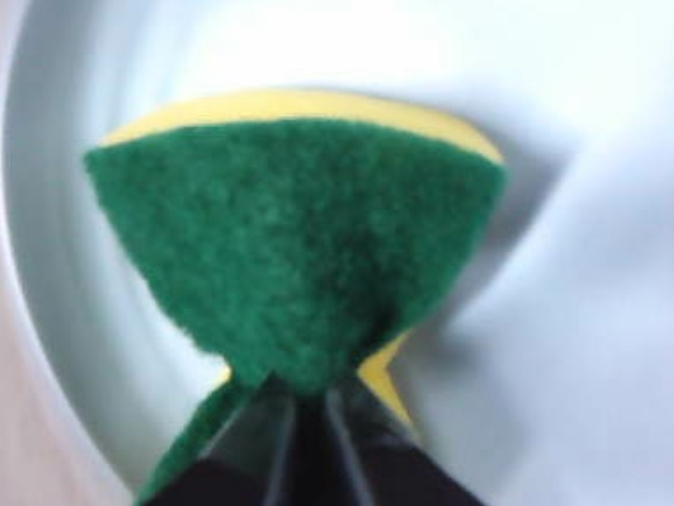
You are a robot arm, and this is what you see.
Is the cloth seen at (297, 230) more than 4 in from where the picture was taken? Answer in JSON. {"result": true}
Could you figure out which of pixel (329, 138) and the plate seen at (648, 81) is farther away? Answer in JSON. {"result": "plate seen at (648, 81)"}
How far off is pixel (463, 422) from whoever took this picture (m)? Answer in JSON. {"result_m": 0.199}
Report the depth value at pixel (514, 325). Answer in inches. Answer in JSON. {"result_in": 7.8}
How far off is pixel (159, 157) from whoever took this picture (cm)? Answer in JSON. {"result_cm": 13.4}
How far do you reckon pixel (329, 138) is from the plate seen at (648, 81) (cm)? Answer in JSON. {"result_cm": 9.3}
